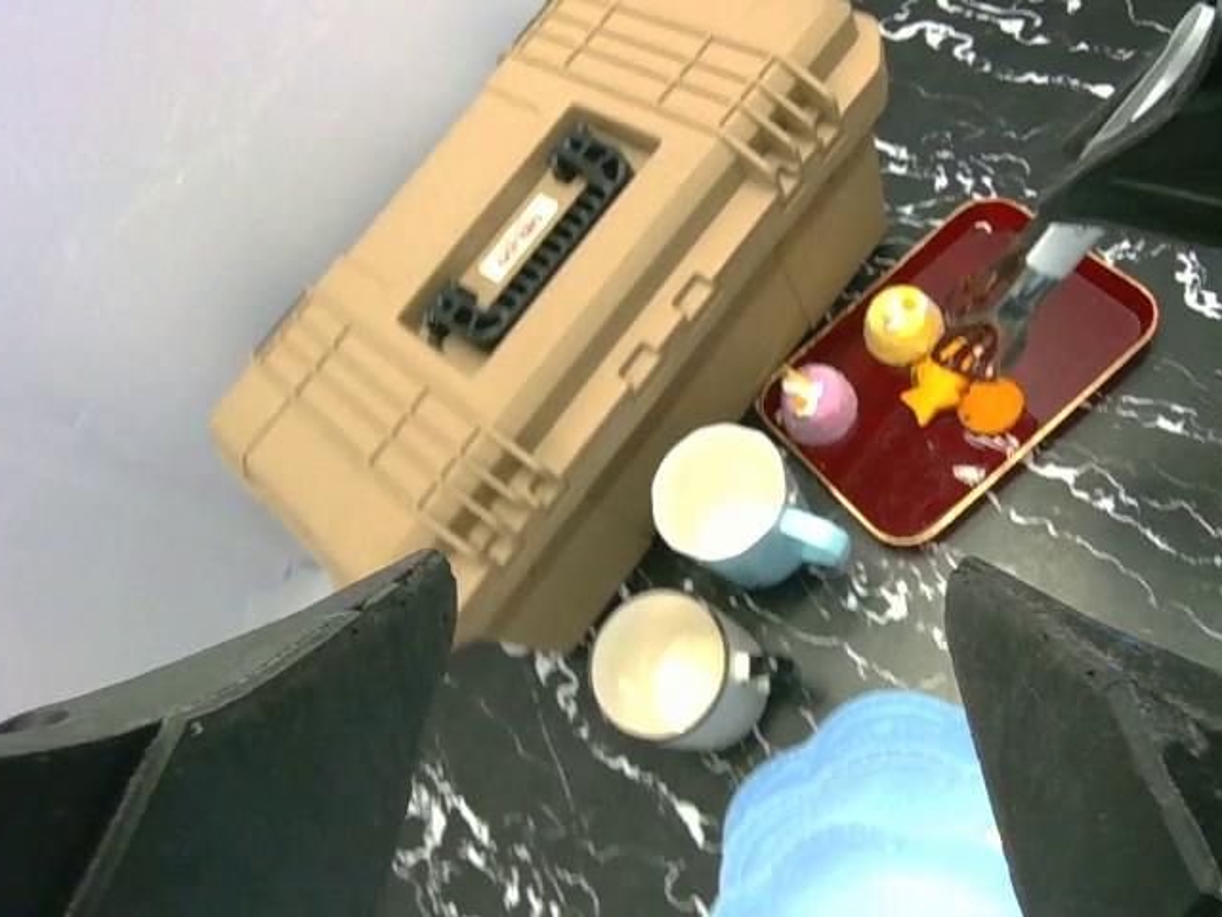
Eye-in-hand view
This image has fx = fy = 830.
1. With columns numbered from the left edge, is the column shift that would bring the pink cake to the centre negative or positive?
negative
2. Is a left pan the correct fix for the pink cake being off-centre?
no
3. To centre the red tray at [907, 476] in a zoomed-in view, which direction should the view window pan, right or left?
right
